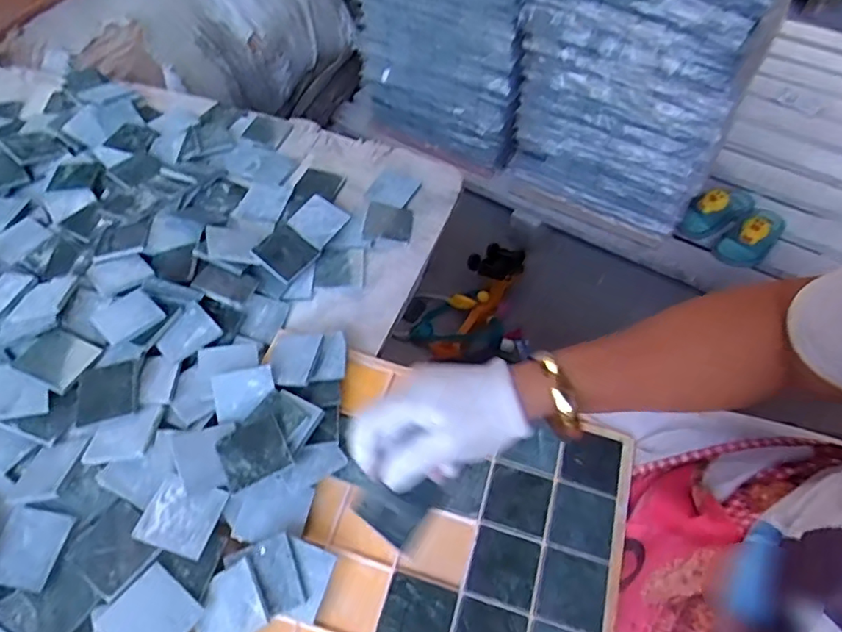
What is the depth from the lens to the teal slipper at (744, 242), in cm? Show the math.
Edge pixels: (770, 211), (728, 264)
Physical size across the view: about 12.7 cm
Size in the image = sqrt((770 - 728)^2 + (264 - 211)^2) = 68 px
Focal length: about 580 px
Depth = focal length * physical size / size in the image = 580 * 12.7 / 68 = 108.3 cm
